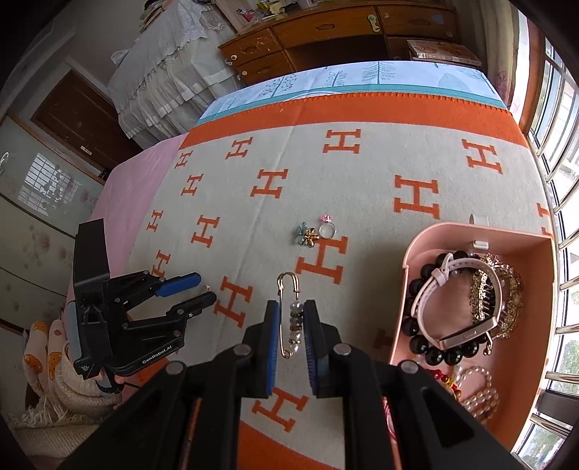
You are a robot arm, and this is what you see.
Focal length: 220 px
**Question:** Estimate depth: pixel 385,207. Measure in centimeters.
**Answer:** 19.4 cm

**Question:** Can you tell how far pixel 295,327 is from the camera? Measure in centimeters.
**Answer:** 12.1 cm

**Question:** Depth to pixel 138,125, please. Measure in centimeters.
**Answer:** 148.5 cm

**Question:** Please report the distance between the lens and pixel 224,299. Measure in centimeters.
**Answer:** 23.5 cm

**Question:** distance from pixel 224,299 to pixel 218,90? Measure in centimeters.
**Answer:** 133.4 cm

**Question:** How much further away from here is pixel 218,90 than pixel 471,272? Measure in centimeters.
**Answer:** 89.5 cm

